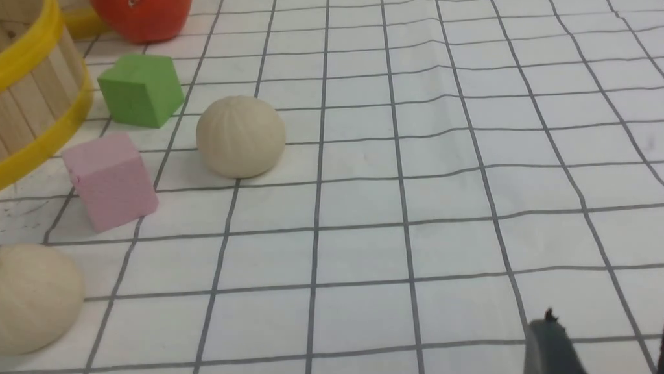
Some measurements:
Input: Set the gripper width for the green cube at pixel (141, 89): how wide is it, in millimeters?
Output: ~48 mm
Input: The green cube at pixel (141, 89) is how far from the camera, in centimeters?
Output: ~37.2 cm
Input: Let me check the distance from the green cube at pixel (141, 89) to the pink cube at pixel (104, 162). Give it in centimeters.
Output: ~8.7 cm
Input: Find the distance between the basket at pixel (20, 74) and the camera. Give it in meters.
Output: ~0.341 m
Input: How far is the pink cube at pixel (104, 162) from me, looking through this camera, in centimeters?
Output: ~30.3 cm
